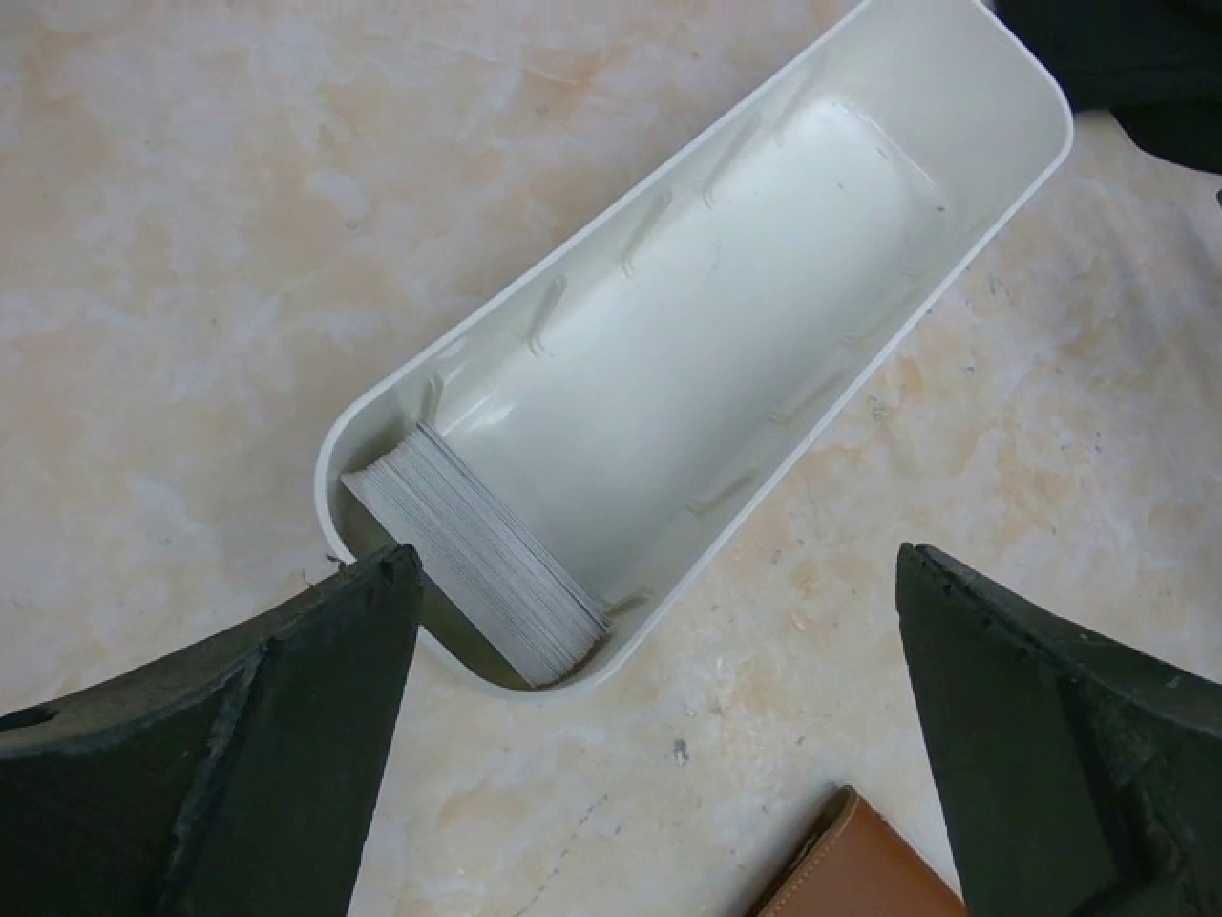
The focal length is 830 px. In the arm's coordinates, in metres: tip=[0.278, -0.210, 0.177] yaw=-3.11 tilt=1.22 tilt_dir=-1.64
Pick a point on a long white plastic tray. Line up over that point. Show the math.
Long white plastic tray: pixel (632, 390)
Where the gripper would land: (559, 637)
Gap right in the image ≈ 0.033 m
Gap up in the image ≈ 0.106 m
Image right, in the arm's axes = (cos(yaw), sin(yaw)) = (cos(-3.11), sin(-3.11)) = (-1.000, -0.032)
Image up, in the arm's axes = (-sin(yaw), cos(yaw)) = (0.032, -1.000)
Move = gap right · image right + gap up · image up = 0.033 · (-1.000, -0.032) + 0.106 · (0.032, -1.000) = (-0.030, -0.107) m
New position = tip + move = (0.278, -0.210) + (-0.030, -0.107) = (0.248, -0.317) m
Length of the move = √((-0.030)² + (-0.107)²) = 0.111 m
Already lined up (within 0.02 m)? 0.111 ≥ 0.02, so no
